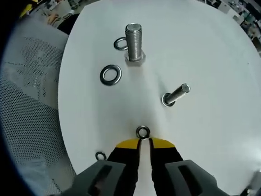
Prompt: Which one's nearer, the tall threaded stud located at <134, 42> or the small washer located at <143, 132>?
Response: the tall threaded stud

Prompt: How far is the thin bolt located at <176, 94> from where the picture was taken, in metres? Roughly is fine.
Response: 0.09 m

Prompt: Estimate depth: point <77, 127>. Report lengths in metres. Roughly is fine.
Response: 0.14 m

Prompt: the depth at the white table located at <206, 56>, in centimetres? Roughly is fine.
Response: 14 cm

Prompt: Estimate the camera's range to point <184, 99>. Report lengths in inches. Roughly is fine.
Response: 5 in

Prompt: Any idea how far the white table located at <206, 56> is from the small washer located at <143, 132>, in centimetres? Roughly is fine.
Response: 20 cm

